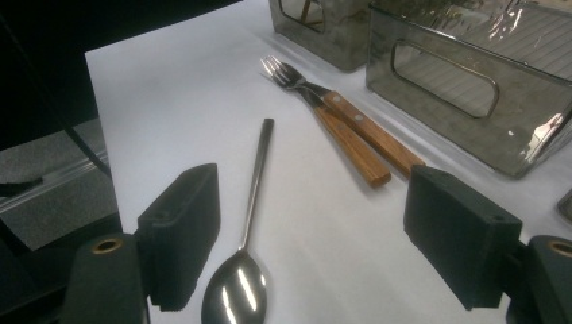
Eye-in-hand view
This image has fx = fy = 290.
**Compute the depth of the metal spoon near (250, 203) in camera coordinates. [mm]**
210 millimeters

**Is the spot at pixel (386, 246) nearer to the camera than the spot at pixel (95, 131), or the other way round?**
the spot at pixel (386, 246)

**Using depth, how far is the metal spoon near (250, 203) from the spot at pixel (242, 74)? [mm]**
175 millimeters

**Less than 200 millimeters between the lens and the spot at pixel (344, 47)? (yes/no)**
no

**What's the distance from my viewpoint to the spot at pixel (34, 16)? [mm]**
964 millimeters

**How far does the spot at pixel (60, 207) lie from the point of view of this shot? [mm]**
1084 millimeters

